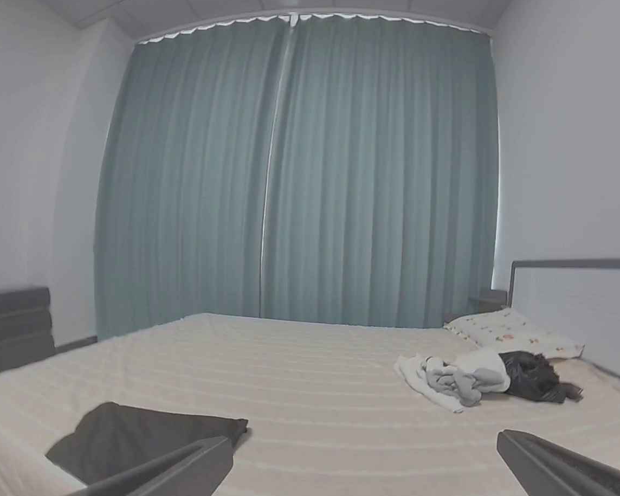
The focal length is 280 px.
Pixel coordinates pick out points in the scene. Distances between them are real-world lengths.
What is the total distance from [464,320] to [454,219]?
32.10 inches

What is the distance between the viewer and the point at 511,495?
250 millimetres

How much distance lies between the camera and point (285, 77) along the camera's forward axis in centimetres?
212.3

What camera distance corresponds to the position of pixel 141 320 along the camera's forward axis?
2227mm

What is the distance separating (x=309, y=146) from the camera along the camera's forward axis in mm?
2063

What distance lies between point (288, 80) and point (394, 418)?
235.2cm

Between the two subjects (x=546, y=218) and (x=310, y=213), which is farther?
(x=310, y=213)

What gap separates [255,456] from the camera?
1.352ft

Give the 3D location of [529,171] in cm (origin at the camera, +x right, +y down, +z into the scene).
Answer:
(129.7, -52.3, 139.2)

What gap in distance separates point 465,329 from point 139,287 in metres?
2.463

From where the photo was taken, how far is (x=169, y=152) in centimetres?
225.4

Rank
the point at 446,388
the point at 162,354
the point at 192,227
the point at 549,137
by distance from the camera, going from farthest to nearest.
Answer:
the point at 192,227, the point at 549,137, the point at 162,354, the point at 446,388

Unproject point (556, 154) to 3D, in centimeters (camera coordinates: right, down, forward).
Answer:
(124.9, -55.7, 112.1)

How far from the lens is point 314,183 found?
204.1 cm

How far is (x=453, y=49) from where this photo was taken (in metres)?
1.940

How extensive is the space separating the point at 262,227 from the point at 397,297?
43.27 inches

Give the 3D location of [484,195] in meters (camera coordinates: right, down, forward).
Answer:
(1.256, -0.431, 1.836)

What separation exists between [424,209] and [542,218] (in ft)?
2.664

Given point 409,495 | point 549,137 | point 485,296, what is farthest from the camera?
point 485,296

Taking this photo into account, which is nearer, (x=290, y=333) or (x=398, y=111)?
(x=290, y=333)

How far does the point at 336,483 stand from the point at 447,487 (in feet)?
0.589

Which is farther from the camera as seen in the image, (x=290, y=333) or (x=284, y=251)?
(x=284, y=251)

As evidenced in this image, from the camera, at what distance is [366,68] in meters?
2.046
